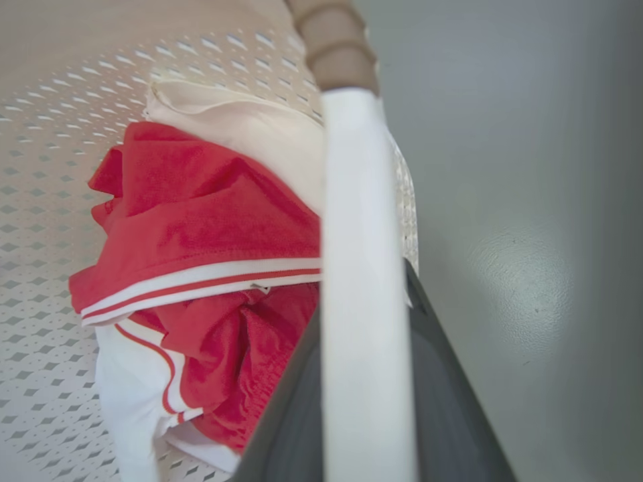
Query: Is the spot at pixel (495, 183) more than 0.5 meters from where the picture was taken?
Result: no
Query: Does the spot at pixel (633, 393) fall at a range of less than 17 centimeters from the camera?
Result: no
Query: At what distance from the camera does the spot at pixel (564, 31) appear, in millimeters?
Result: 277 millimeters
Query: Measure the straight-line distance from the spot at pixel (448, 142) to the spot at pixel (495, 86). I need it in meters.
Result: 0.070 meters
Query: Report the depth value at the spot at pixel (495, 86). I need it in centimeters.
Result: 30.2 centimeters
